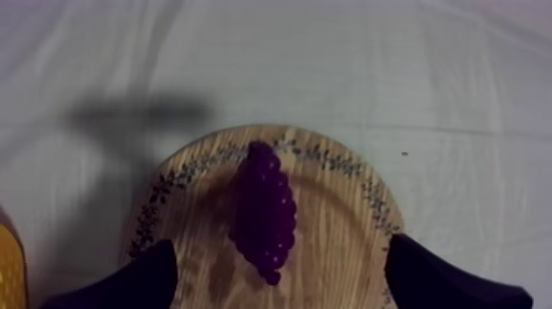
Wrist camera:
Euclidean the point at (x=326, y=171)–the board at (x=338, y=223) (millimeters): 62
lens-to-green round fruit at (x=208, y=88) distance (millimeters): no green round fruit in this image
